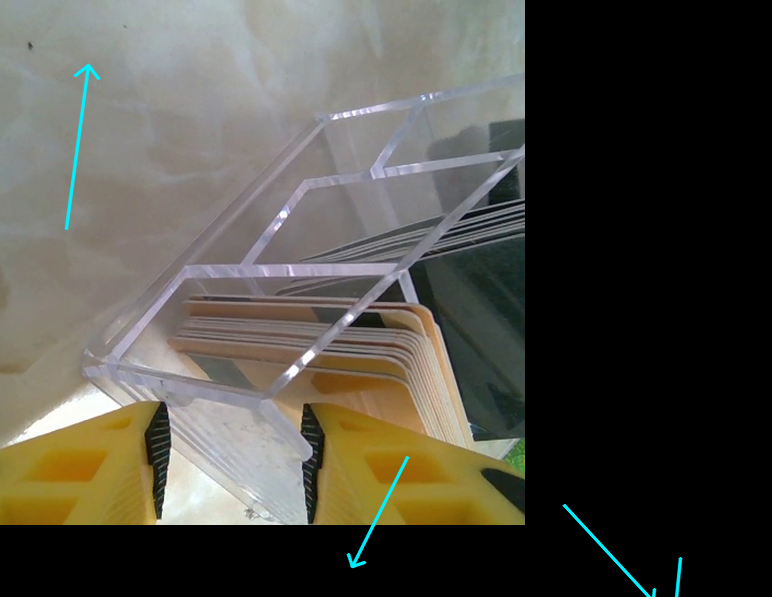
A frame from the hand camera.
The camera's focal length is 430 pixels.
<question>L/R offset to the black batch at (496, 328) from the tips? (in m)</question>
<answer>0.06 meters right, approximately.</answer>
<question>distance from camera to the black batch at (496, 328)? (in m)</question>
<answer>The depth is 0.09 meters.</answer>
